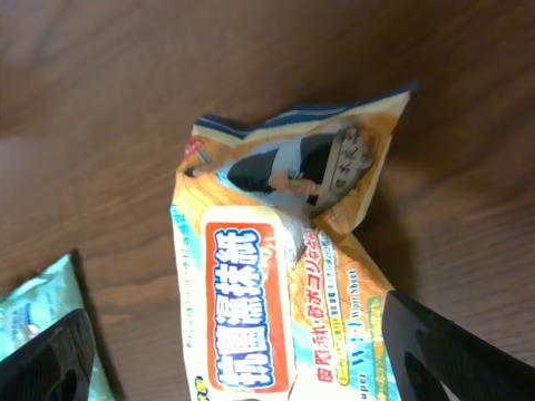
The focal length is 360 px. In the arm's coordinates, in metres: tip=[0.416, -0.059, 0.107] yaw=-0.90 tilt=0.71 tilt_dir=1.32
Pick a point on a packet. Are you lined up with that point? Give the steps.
Packet: at (285, 285)
Spot straight below the gripper: (300, 296)
Gap right in the picture ≈ -0.007 m
Gap up in the picture ≈ 0.004 m
Picture right, in the arm's axes = (cos(yaw), sin(yaw)) = (cos(-0.90), sin(-0.90)) = (0.622, -0.783)
Picture up, in the arm's axes = (-sin(yaw), cos(yaw)) = (0.783, 0.622)
Move = gap right · picture right + gap up · picture up = -0.007 · (0.622, -0.783) + 0.004 · (0.783, 0.622) = (-0.001, 0.008) m
Target = tip + move = (0.416, -0.059) + (-0.001, 0.008) = (0.415, -0.051) m
Length of the move = √((-0.001)² + 0.008²) = 0.008 m
Lined up (within 0.02 m)? 0.008 < 0.02, so yes
